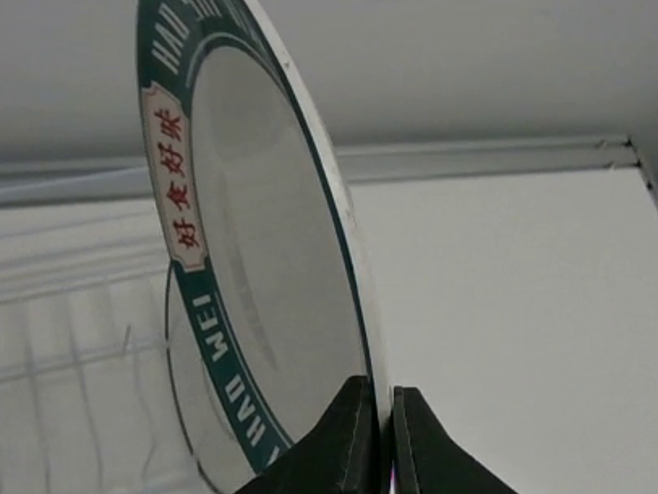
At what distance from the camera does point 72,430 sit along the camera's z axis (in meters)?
0.455

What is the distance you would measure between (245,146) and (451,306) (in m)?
0.364

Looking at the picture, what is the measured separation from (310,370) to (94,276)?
1.185 ft

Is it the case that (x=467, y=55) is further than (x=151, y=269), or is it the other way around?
(x=467, y=55)

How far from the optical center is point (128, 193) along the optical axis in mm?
569

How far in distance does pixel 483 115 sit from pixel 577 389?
30.2 cm

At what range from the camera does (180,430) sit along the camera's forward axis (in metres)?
0.464

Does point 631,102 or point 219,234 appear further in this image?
point 631,102

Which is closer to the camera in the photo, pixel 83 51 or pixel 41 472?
pixel 41 472

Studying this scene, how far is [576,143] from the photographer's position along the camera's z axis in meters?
0.694

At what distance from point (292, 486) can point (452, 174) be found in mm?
576

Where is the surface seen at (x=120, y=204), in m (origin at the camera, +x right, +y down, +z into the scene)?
(-0.174, -0.034, 0.559)

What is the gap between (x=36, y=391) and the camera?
1.531 feet

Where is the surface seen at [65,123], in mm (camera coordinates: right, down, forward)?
(-222, -103, 574)

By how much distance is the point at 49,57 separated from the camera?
51.8 centimetres

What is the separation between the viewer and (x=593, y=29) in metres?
0.596

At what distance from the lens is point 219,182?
0.247 m
